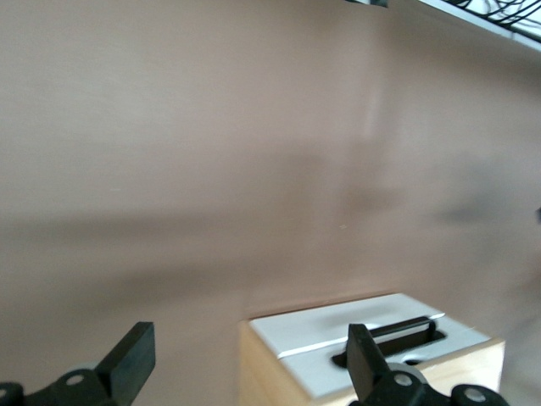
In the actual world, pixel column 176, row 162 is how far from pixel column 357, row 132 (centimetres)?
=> 30.0cm
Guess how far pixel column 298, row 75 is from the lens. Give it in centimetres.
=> 47.9cm
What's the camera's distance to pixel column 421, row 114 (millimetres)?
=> 600mm
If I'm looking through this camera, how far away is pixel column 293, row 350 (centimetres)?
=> 43.0cm
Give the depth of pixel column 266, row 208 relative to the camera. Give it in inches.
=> 19.2in
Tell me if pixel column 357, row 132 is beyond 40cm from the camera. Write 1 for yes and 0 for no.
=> 1
